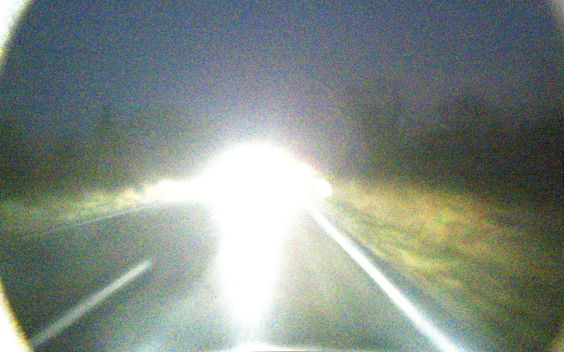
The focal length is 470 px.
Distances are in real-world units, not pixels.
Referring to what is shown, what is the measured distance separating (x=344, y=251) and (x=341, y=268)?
162 centimetres

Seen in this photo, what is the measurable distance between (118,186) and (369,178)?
15.3m

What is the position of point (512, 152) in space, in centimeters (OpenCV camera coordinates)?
(507, -45, 1065)

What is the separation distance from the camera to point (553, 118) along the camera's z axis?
894 cm

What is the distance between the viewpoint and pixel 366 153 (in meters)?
27.8

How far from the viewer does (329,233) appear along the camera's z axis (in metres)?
12.3

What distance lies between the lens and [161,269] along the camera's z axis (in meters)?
7.45

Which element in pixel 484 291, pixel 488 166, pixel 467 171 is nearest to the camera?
pixel 484 291

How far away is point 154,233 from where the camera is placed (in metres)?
12.0

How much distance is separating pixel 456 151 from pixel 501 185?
292cm

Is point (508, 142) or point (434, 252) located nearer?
point (434, 252)

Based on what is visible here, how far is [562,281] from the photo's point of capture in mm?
7359

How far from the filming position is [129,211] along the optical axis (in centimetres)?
1886

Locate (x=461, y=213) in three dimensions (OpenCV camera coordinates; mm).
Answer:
(5053, 1117, 13728)

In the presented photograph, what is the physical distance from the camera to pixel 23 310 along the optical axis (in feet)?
17.4

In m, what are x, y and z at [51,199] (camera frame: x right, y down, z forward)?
(-9.94, 1.08, 20.03)

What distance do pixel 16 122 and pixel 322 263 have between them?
49.4ft

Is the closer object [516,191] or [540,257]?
[540,257]

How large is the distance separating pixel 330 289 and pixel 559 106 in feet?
20.1

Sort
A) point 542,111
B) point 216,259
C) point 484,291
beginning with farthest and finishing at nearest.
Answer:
point 542,111
point 216,259
point 484,291

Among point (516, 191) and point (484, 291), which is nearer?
point (484, 291)

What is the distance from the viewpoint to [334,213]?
722 inches

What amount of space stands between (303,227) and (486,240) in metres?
4.92
